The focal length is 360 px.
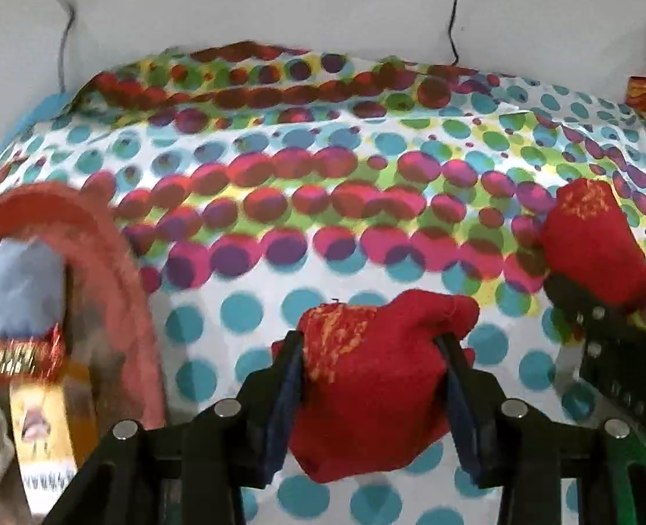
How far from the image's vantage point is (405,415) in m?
0.095

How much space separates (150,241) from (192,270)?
4.1cm

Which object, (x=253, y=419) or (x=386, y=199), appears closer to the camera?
(x=253, y=419)

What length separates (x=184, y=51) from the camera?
27.4 cm

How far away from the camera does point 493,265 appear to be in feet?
0.648

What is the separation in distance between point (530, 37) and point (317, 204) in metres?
0.269

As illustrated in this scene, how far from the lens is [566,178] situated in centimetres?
22.9

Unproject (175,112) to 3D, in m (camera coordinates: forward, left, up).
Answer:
(0.267, 0.129, 0.124)

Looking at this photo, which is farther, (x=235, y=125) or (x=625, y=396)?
(x=235, y=125)

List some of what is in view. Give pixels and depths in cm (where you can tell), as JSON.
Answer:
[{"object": "bunched red sock", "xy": [376, 390], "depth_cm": 9.4}, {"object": "dotted tablecloth", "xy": [318, 168], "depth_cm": 24.0}, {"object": "yellow packet", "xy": [40, 430]}, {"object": "round red tray", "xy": [104, 239], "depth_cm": 17.5}]

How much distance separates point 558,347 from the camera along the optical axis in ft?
0.554

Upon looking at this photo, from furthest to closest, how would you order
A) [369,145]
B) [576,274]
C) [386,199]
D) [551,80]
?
[551,80] → [369,145] → [386,199] → [576,274]

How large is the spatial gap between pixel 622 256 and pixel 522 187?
0.100 metres

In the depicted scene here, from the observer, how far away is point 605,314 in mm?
135

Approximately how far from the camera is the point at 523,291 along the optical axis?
7.39 inches

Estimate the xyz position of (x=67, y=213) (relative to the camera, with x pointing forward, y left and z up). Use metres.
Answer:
(0.205, 0.184, 0.031)

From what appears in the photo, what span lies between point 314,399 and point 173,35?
322 mm

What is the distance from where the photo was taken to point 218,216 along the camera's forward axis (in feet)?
0.734
